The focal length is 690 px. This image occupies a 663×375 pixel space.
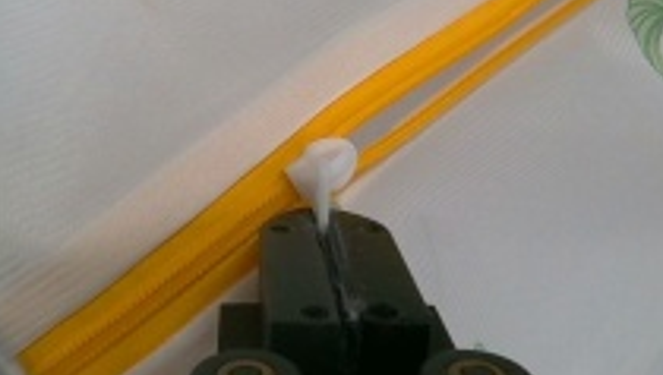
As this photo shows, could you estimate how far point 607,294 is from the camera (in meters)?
0.198

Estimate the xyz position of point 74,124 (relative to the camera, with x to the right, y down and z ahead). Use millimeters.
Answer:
(-40, -10, 104)

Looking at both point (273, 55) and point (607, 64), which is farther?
point (607, 64)

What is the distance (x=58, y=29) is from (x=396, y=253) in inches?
2.47

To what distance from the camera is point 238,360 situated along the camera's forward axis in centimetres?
7.4

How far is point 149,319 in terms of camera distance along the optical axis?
0.104 meters

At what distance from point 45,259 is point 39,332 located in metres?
0.010

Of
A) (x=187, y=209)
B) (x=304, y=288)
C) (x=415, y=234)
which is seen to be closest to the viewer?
(x=304, y=288)

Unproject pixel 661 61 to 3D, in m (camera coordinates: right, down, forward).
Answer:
(0.098, -0.037, 0.224)

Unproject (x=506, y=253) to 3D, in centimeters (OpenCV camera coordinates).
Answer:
(4.4, 1.7, 18.1)

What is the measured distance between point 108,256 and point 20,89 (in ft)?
0.092

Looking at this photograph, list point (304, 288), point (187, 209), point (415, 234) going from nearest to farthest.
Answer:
point (304, 288) < point (187, 209) < point (415, 234)

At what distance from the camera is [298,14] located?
0.495ft

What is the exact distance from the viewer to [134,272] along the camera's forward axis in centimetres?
10.4

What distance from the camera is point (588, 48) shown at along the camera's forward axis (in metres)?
0.212

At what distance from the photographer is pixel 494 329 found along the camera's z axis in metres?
0.173

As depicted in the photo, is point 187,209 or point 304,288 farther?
point 187,209

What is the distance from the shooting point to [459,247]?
0.570 ft

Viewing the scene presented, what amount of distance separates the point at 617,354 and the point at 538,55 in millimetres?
86

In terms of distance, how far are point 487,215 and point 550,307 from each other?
3.1 cm

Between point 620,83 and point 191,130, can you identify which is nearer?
point 191,130

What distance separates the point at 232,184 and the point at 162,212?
1.6cm

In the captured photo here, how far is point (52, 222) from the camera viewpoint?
0.316 ft
